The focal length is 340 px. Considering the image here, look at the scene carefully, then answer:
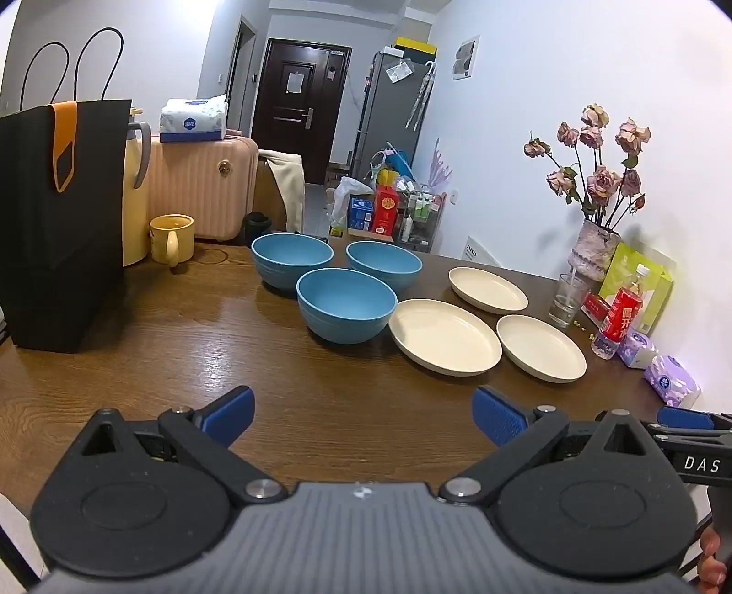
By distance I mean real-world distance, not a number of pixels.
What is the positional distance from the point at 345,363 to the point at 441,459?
0.193m

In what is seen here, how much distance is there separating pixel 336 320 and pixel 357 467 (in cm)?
19.2

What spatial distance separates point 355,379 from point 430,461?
15.3 centimetres

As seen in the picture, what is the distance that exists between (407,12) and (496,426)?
433.0 centimetres

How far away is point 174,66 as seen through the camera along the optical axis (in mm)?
1991

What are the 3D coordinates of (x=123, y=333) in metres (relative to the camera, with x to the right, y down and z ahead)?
(-0.363, 0.043, 0.417)

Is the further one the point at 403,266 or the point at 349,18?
the point at 349,18

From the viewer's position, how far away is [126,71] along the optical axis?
1.882 metres

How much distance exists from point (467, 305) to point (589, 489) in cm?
69.1

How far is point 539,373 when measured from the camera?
1.676ft

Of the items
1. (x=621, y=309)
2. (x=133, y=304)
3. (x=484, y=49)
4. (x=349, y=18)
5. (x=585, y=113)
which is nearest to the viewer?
(x=133, y=304)

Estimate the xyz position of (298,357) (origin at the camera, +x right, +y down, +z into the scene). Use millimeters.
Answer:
(-95, 74, 472)

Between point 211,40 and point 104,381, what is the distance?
3.047 metres

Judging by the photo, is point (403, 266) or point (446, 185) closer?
point (403, 266)

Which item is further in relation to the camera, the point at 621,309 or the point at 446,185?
the point at 446,185

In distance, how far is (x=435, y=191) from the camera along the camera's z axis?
8.205 feet

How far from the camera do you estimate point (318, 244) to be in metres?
0.664

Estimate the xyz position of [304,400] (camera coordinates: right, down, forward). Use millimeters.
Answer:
(-75, 117, 404)

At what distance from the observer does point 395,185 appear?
2.337m

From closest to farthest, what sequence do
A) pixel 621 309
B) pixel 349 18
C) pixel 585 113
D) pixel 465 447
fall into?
pixel 465 447 → pixel 621 309 → pixel 585 113 → pixel 349 18

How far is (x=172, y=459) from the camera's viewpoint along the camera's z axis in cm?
8.1

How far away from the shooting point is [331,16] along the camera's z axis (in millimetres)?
3565

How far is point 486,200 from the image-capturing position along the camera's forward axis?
1715 mm
